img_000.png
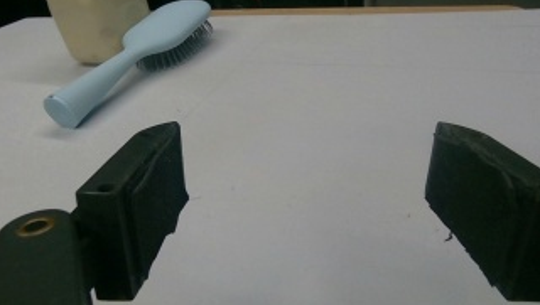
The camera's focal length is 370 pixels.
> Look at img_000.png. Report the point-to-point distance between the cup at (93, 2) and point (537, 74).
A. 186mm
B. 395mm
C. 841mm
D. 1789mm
B
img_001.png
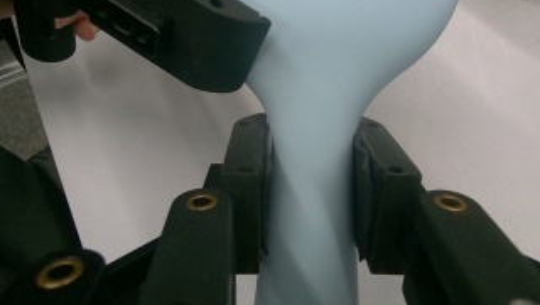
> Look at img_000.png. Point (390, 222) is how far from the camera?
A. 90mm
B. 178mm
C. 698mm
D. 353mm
B
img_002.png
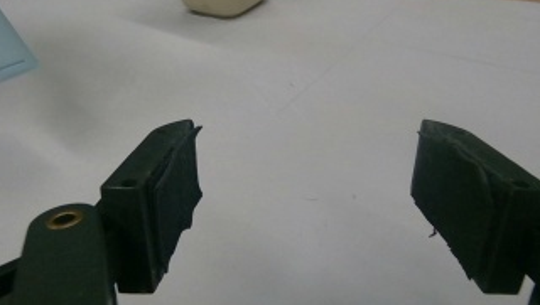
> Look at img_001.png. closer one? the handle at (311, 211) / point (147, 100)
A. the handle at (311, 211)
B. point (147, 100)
A
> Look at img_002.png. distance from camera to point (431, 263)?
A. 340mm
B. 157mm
B
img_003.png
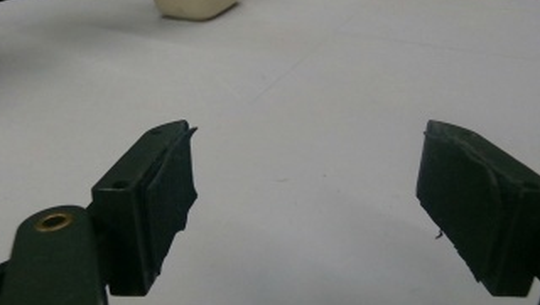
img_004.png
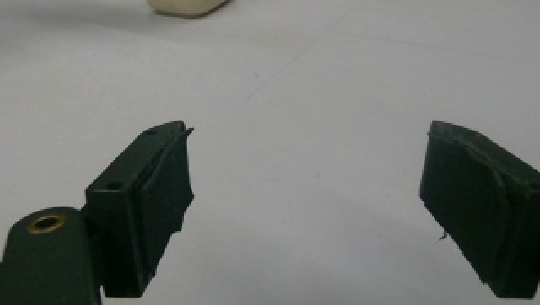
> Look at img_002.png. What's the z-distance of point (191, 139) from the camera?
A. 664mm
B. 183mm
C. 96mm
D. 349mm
C
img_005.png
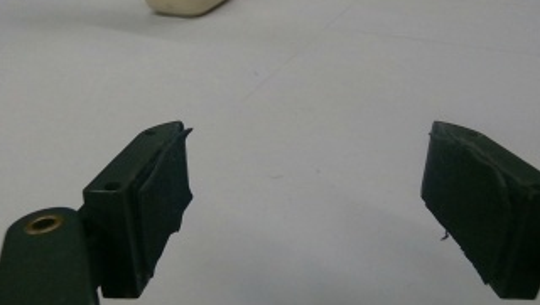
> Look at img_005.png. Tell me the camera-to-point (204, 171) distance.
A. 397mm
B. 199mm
B
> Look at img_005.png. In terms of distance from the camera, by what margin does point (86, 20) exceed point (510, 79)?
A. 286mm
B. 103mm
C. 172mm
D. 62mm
C
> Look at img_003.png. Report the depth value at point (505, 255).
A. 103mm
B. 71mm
B
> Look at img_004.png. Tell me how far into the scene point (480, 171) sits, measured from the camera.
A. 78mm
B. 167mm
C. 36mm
A
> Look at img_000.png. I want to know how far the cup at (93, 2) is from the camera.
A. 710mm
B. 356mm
B
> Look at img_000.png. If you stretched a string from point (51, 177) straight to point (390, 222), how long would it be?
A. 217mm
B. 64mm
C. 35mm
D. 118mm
A
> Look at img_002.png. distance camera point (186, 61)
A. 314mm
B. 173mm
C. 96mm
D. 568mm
A
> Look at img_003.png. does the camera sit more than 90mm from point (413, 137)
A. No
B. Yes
B
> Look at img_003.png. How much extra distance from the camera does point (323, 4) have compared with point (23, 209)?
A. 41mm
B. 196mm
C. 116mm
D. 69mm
B
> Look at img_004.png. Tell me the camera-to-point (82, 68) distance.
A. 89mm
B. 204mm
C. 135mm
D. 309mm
D
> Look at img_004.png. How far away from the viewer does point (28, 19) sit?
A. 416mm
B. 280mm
A
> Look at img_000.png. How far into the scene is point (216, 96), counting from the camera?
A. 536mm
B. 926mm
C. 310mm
C
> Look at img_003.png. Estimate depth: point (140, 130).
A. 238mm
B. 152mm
A
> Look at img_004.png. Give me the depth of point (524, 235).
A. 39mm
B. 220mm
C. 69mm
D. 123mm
C
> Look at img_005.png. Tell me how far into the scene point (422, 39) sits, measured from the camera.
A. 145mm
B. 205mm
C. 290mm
C
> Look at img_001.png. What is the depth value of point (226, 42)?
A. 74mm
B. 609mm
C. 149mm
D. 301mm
A
